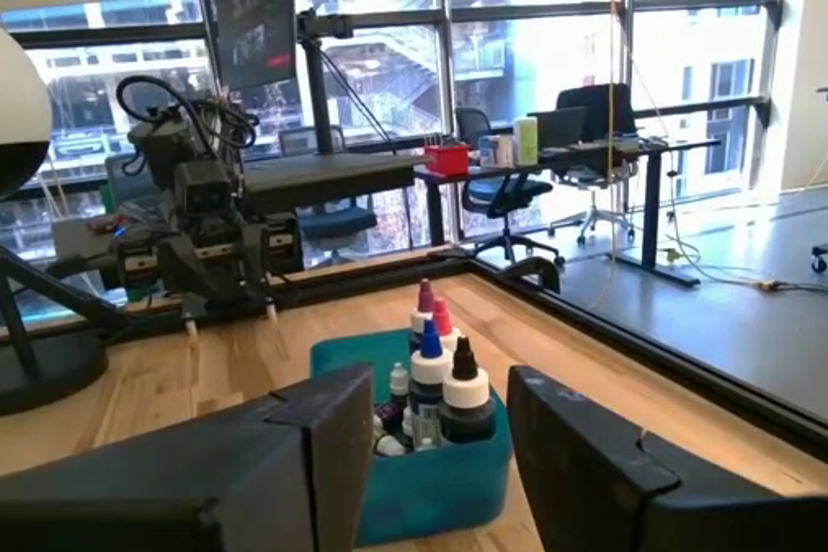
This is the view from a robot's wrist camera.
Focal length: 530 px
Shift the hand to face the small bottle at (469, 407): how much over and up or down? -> right: 1.2 inches, down: 4.5 inches
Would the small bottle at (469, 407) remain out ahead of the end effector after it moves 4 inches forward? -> yes
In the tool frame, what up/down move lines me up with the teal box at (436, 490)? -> down: 6.3 inches
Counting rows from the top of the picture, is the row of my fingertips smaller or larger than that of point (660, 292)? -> larger
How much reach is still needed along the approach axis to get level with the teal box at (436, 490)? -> roughly 6.2 inches
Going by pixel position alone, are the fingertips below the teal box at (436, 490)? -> no
